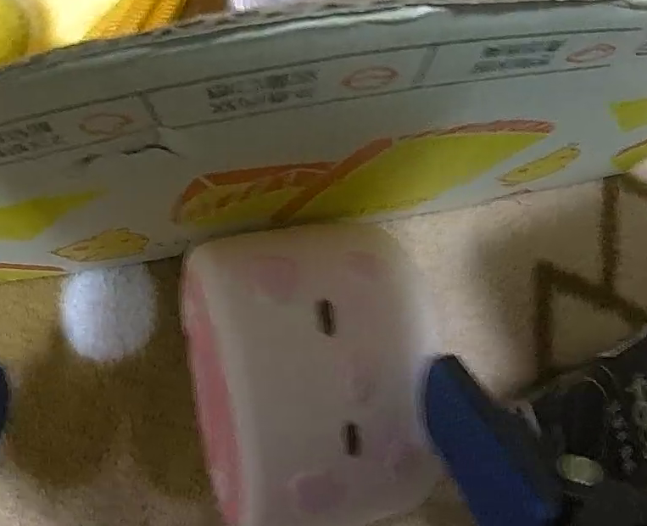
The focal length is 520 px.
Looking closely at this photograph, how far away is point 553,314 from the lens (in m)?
0.165

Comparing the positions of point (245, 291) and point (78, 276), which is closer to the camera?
point (245, 291)

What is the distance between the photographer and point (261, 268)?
11.1 centimetres

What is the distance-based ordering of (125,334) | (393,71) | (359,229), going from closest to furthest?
(393,71)
(359,229)
(125,334)

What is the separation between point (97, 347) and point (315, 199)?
0.268ft

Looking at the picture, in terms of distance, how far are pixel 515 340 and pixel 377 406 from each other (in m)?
0.077

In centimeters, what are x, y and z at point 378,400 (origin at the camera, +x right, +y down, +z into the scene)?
(1.2, 2.8, 10.6)

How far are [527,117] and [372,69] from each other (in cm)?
5.0

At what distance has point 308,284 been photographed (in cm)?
11.0

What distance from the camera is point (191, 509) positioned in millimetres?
140

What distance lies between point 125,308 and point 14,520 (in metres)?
0.081

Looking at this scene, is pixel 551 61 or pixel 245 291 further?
pixel 245 291

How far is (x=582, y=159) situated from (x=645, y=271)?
59 millimetres

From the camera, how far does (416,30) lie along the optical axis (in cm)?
6.2

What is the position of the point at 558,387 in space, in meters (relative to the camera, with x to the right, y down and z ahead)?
(0.073, 0.038, 0.146)

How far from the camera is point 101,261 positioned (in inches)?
5.68

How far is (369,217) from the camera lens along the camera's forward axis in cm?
15.5

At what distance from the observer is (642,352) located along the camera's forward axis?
14.4 cm

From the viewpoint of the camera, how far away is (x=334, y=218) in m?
0.148

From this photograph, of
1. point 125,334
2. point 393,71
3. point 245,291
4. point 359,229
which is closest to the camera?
point 393,71

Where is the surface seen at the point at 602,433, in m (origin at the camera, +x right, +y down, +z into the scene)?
(0.086, 0.051, 0.136)

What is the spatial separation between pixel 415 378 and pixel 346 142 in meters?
0.052

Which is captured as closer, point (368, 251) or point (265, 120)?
point (265, 120)
